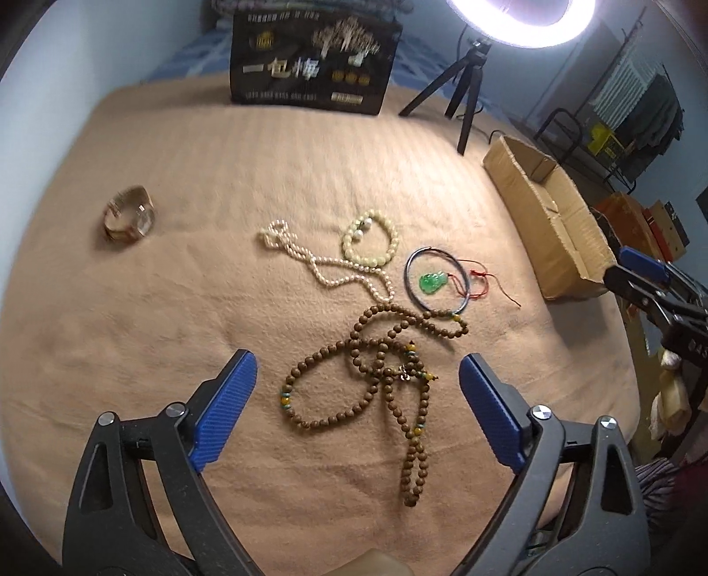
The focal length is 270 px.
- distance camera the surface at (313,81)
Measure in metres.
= 0.319
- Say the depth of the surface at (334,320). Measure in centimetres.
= 20.9
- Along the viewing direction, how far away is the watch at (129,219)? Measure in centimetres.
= 19.8
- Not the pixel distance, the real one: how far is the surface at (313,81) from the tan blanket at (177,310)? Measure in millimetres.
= 350
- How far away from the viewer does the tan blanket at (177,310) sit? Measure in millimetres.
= 180
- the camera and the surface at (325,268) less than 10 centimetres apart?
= no
